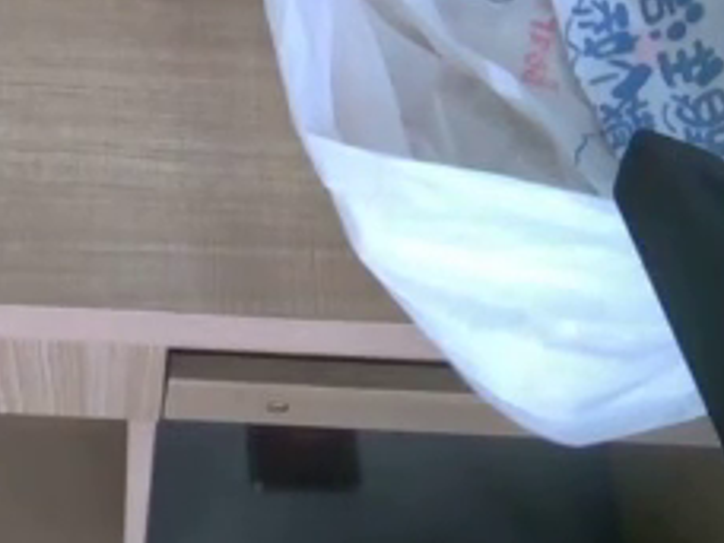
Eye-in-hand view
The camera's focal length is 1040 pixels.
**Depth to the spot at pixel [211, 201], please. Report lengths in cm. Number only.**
42.1

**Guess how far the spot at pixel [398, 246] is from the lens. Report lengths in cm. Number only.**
34.0

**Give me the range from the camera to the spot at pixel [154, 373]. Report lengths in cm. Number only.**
47.0

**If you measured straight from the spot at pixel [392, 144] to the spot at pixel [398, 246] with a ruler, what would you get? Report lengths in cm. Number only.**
9.9

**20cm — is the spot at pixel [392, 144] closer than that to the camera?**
no

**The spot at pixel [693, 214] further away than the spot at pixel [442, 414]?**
no

